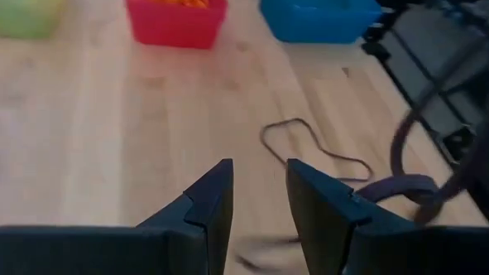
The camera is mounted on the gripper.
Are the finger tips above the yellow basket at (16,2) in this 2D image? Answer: No.
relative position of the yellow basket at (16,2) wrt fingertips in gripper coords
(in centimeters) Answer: It's 24 centimetres to the left, 8 centimetres up and 21 centimetres forward.
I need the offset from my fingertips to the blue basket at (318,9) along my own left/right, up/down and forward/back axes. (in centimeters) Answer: The fingertips need to go 11 centimetres to the right, 9 centimetres up and 34 centimetres forward.
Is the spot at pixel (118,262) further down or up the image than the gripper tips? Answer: In the image, the spot at pixel (118,262) appears further down.
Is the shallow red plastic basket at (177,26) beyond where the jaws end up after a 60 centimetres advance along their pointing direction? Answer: No.
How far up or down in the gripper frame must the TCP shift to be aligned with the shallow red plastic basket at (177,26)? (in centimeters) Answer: Move 6 centimetres up.
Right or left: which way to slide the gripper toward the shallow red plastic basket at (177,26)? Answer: The answer is left.
